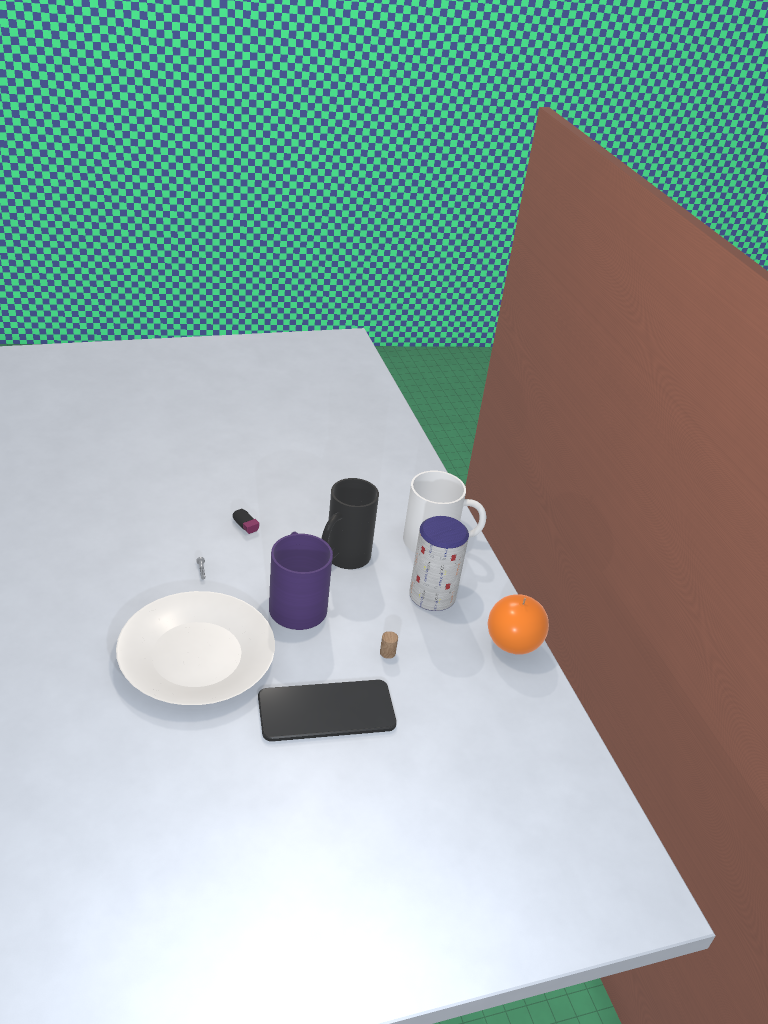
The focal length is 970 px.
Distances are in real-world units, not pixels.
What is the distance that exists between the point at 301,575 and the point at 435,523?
19.7cm

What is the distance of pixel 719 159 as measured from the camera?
3.613 metres

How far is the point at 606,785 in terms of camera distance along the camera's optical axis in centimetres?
114.2

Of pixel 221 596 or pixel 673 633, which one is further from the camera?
pixel 673 633

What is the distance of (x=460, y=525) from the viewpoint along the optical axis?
1.301m

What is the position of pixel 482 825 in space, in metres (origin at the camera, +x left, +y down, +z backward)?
(-0.109, 0.348, -1.082)

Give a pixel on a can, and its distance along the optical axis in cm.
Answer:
[438,563], 128.4 cm

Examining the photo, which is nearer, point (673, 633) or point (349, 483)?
point (349, 483)

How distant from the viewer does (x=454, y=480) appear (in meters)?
1.427

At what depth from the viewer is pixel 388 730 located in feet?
3.831

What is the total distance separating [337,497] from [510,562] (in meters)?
0.840

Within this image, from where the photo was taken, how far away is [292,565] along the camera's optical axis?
4.316 feet

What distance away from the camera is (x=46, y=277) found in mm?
3446

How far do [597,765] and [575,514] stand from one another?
2.413 feet

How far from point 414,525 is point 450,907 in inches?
22.20

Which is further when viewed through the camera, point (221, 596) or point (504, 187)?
point (504, 187)

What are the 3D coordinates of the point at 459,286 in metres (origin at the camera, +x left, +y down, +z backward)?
(-0.291, -0.868, -3.754)

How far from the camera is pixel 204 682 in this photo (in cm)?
119.5
